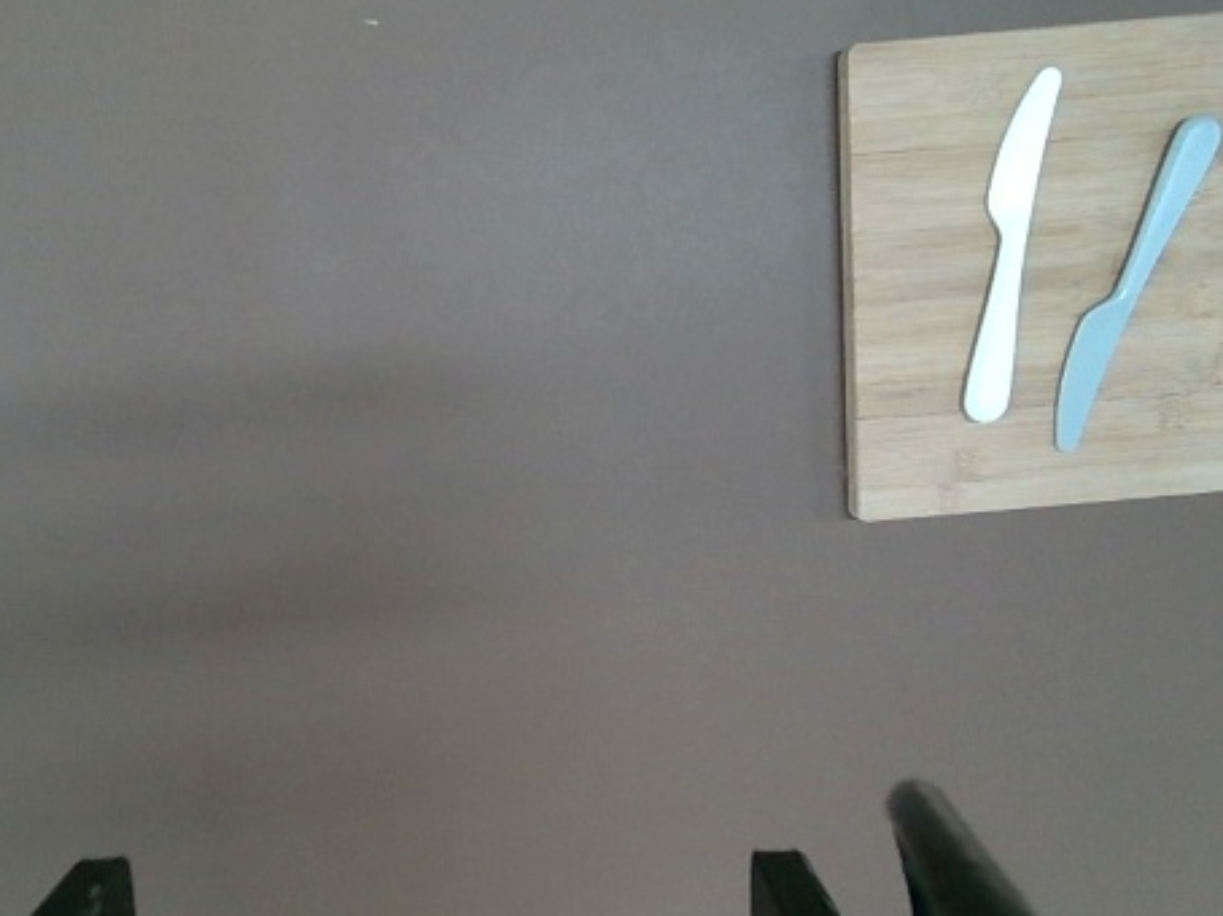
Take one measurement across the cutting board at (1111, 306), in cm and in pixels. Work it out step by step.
Real size ~ 23.7 cm
Opposite edges: (1089, 25), (1126, 498)
Size in the image = sqrt((1126 - 1089)**2 + (498 - 25)**2) = 474 px
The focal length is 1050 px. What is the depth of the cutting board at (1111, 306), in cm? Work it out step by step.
Distance = focal length * real size / size in the image = 1050 * 23.7 / 474 = 52.5 cm
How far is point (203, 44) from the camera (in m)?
0.505
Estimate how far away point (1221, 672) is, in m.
0.578
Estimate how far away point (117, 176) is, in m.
0.517
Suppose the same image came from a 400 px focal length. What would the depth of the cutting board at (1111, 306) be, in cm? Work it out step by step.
Distance = focal length * real size / size in the image = 400 * 23.7 / 474 = 20.0 cm
